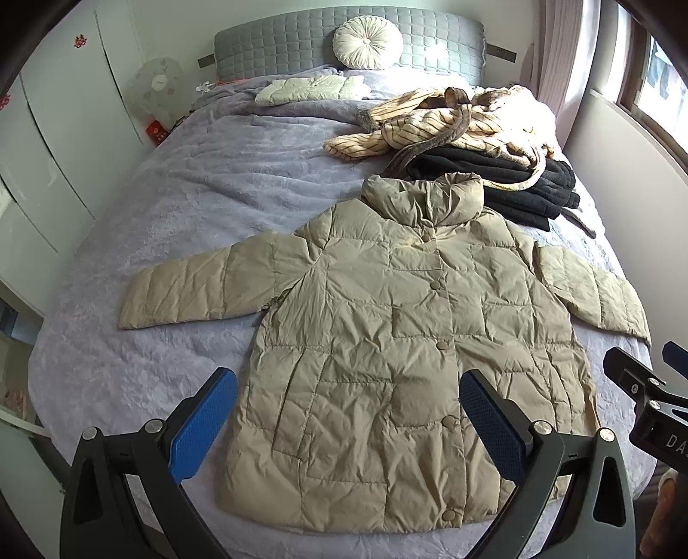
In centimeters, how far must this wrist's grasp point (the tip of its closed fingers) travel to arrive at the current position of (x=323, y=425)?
20.2

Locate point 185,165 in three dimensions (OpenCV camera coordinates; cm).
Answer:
(-60.1, -46.9, 77.3)

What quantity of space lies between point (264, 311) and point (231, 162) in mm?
593

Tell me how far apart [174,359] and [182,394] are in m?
0.072

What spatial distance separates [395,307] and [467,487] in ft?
0.873

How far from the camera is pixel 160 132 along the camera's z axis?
1465 mm

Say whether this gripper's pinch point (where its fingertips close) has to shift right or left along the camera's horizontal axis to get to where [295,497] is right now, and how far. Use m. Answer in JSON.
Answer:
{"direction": "left", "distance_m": 0.057}

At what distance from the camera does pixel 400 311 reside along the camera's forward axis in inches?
14.61

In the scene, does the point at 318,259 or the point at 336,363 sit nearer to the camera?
the point at 336,363

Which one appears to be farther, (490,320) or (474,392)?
(490,320)

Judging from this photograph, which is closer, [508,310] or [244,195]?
[508,310]

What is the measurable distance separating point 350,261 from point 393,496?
0.348m

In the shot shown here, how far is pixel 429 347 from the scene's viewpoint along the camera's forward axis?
13.10 inches

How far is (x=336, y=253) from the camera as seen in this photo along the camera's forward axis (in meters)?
0.441

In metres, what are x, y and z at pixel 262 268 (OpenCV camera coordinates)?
(-0.142, -0.039, 0.433)

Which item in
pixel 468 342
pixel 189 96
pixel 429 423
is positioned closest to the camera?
pixel 429 423

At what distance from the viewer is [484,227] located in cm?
43.5

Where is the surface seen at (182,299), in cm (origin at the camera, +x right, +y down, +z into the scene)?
(-30.5, 1.5, 42.7)

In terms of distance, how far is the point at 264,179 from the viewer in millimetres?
628

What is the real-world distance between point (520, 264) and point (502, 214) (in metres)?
0.142

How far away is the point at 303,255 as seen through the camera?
17.14 inches

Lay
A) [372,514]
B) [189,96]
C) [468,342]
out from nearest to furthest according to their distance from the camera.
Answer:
[372,514], [468,342], [189,96]

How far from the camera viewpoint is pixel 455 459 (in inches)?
9.52

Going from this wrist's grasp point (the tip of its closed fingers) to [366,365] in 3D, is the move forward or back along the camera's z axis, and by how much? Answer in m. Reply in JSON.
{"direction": "forward", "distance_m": 0.191}

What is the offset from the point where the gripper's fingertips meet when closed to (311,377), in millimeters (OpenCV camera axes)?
(-45, 77, 198)

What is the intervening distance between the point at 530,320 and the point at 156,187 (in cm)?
112.5

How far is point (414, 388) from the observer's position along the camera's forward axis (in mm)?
293
